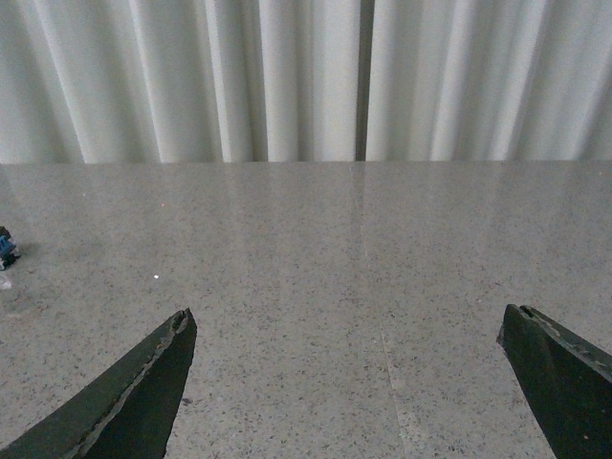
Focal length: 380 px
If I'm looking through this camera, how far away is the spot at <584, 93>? roughly 65.9 cm
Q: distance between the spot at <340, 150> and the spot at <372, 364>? roughly 48.6 cm
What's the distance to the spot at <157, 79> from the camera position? roughly 63.6 cm
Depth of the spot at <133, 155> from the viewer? roughly 74.3 cm
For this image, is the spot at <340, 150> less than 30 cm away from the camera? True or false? false
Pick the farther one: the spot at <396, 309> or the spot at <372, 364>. the spot at <396, 309>
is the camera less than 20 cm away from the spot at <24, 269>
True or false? false
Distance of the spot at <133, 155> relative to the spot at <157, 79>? roughly 17.4 cm
